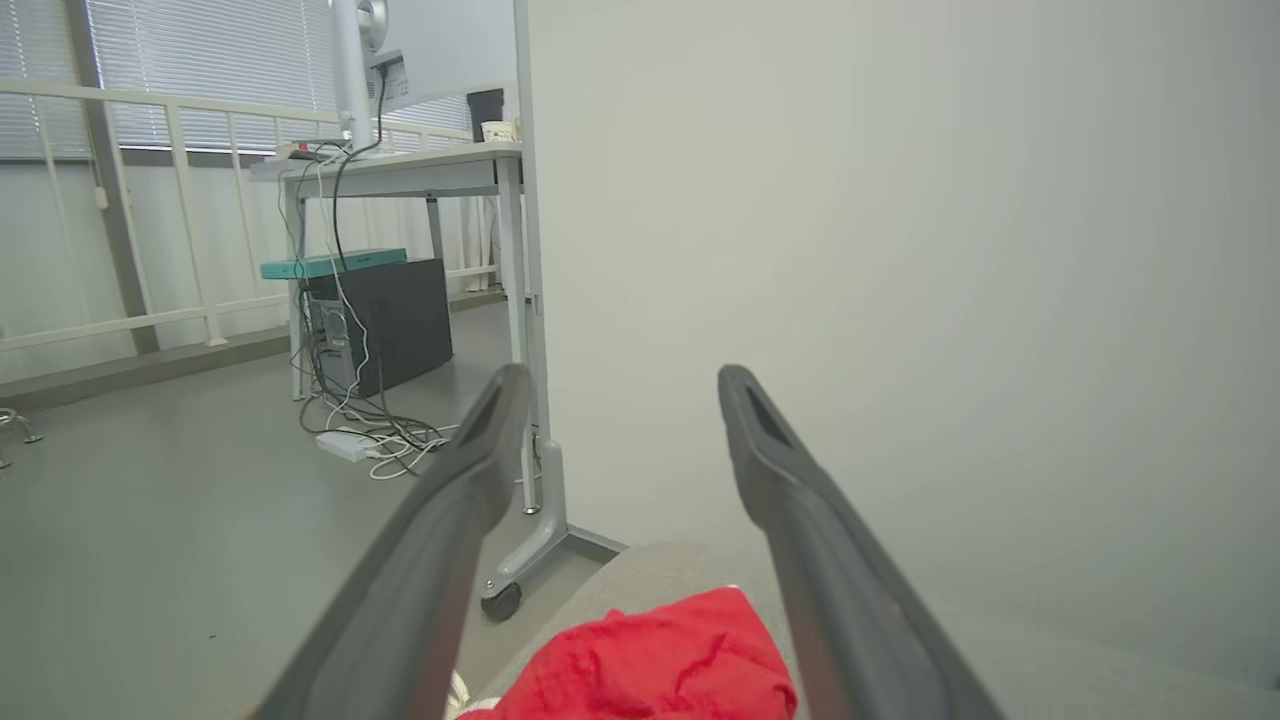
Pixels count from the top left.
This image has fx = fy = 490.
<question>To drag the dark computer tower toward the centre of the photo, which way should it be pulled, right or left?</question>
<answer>Right.</answer>
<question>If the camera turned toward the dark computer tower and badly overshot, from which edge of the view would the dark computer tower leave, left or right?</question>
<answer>Right.</answer>
